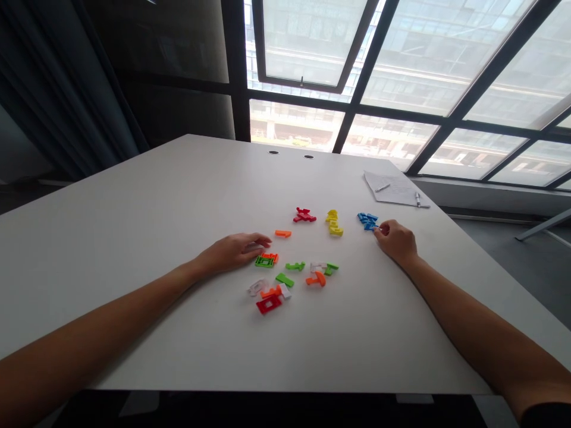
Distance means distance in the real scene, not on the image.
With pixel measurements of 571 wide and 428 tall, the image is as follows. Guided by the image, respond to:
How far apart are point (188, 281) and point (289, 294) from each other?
178mm

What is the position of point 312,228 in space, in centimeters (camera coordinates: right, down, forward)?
(7.9, 5.5, 52.4)

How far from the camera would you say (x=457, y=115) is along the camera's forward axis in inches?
54.47

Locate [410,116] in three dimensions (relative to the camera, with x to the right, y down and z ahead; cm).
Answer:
(96.2, -100.1, 135.1)

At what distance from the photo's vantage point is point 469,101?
1301 mm

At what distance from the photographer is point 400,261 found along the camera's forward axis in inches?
15.61

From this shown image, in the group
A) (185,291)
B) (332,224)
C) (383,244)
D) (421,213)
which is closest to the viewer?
(185,291)

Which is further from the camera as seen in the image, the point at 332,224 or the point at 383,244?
the point at 332,224

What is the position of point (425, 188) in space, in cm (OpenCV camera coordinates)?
(144.7, -35.5, 179.3)

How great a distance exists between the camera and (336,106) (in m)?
1.316

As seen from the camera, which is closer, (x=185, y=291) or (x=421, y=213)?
(x=185, y=291)

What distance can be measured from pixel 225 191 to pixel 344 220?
420 millimetres

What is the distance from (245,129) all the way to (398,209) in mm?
1506

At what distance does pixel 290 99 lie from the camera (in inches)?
51.72

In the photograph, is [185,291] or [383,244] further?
[383,244]

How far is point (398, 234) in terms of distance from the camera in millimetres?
421

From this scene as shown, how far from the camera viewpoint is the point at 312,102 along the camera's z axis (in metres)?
1.326

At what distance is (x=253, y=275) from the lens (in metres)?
0.372

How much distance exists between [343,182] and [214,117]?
1.475 m

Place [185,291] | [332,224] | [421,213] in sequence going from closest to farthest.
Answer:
[185,291] < [332,224] < [421,213]

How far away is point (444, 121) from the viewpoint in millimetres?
1402

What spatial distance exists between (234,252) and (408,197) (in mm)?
721

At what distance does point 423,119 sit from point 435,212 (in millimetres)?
1353
